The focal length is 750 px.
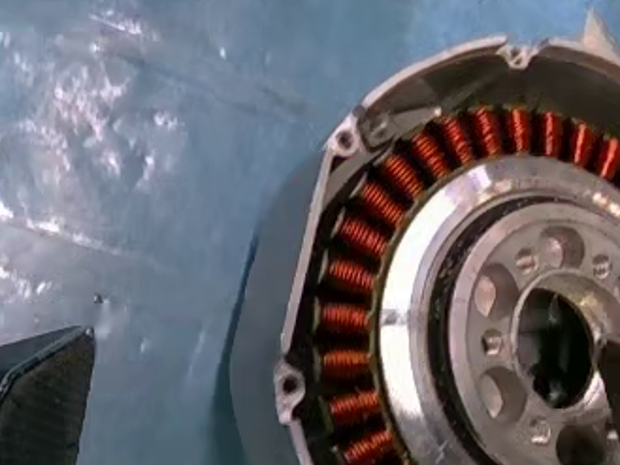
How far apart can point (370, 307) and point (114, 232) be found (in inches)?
1.72

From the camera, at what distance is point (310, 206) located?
4.02 inches

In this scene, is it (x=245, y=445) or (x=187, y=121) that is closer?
(x=245, y=445)

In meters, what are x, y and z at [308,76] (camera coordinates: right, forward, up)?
(-0.001, 0.143, 0.029)

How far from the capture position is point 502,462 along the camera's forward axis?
0.106 meters

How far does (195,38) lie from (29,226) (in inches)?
1.79

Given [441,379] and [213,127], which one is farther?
[213,127]

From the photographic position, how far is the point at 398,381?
0.105 meters

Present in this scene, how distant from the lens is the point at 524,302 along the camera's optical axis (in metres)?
0.119

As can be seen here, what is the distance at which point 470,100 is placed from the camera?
0.419 feet

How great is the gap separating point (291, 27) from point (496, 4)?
51 mm

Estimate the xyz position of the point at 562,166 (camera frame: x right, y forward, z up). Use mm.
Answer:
(41, 126, 11)

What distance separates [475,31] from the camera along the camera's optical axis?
162 mm

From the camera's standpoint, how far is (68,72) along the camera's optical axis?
0.405 feet

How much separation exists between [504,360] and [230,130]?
6.1 centimetres

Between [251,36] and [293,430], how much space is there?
0.252 feet

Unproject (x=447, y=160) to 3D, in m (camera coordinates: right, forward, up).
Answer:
(0.021, 0.120, 0.011)

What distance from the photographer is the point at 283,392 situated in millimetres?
96

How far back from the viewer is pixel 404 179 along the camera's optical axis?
4.53 inches
